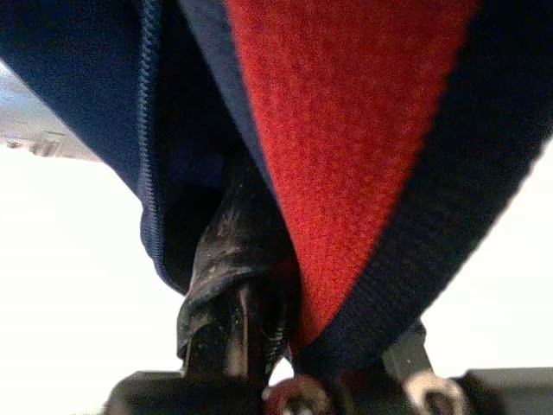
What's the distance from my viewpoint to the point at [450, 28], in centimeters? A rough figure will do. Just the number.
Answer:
5
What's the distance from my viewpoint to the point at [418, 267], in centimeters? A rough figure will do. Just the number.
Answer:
6
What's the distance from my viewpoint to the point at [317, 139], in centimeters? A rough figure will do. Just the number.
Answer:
6
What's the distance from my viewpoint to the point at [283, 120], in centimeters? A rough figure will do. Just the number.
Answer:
7
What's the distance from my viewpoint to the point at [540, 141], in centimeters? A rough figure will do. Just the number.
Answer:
6
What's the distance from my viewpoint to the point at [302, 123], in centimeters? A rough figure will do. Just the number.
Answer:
6
